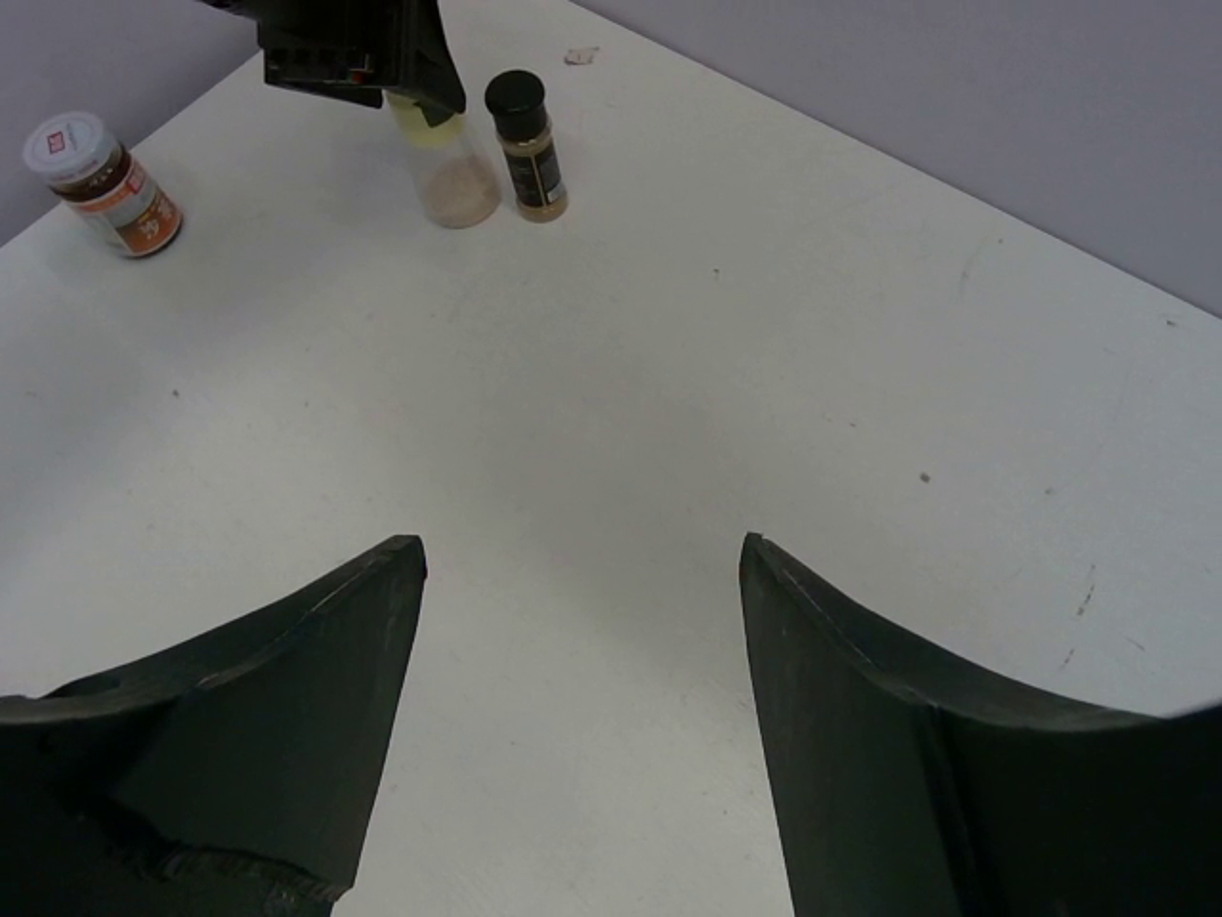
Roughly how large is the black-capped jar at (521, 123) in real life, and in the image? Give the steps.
Physical size ≈ 10.9 cm
Edge pixels: (508, 71), (545, 219)
Apparent size = √((545 − 508)² + (219 − 71)²) = 153 px
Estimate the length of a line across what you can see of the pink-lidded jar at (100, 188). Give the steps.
Physical size ≈ 5.9 cm
Edge pixels: (77, 212), (132, 156)
Apparent size = √((132 − 77)² + (212 − 156)²) = 78 px
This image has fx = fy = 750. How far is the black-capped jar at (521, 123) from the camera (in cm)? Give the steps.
Distance = focal length × physical size ÷ apparent size = 750 × 10.9 ÷ 153 = 53.4 cm
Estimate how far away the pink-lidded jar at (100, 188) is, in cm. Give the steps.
Distance = focal length × physical size ÷ apparent size = 750 × 5.9 ÷ 78 = 56.7 cm
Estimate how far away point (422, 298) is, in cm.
56.4
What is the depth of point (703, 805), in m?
0.404
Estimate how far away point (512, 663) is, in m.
0.446
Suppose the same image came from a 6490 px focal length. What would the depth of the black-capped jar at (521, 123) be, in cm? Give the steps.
Distance = focal length × physical size ÷ apparent size = 6490 × 10.9 ÷ 153 = 462.4 cm
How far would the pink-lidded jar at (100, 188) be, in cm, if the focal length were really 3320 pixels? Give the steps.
Distance = focal length × physical size ÷ apparent size = 3320 × 5.9 ÷ 78 = 251.1 cm
